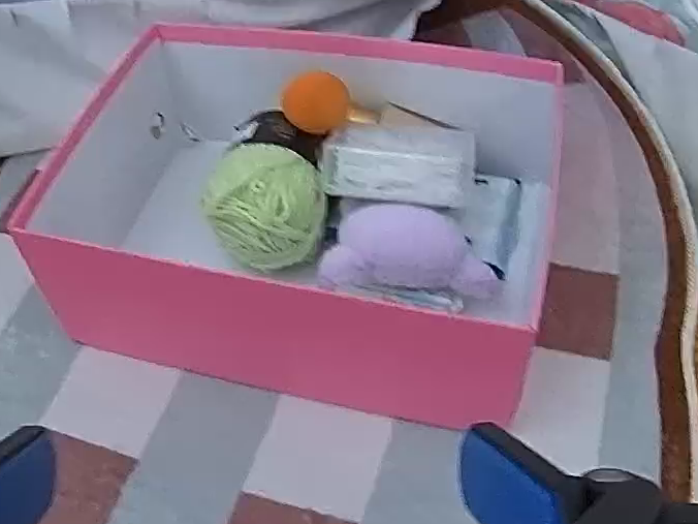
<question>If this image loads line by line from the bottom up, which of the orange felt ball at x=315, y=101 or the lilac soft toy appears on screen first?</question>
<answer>the lilac soft toy</answer>
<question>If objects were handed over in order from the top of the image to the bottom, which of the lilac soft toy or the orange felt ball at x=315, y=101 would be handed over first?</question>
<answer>the orange felt ball</answer>
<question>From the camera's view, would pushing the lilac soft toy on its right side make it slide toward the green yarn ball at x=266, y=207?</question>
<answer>yes</answer>
